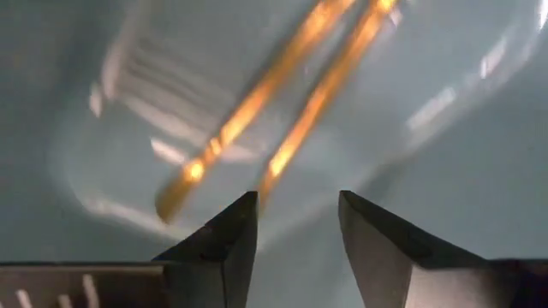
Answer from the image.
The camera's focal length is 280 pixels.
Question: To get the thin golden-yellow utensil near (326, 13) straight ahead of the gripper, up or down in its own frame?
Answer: Move the gripper up.

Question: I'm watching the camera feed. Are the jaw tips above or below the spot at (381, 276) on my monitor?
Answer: In the photo, the jaw tips are above the spot at (381, 276).

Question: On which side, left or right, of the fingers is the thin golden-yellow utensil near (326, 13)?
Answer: Looks like right.

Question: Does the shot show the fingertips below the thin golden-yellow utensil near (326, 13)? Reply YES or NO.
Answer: YES.

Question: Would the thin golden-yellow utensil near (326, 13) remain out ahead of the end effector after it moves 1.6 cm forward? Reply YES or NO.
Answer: YES

